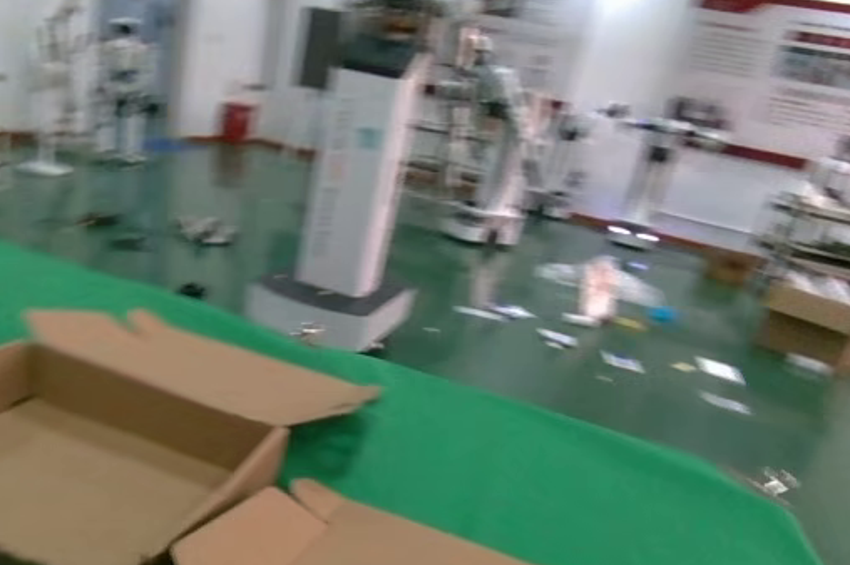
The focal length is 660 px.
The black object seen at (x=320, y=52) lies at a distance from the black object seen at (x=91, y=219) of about 2949 millimetres.
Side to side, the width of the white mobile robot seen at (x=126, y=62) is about 413 millimetres.
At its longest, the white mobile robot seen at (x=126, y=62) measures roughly 1192 millimetres.
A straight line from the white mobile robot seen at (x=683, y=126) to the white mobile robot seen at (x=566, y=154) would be 980 millimetres long.
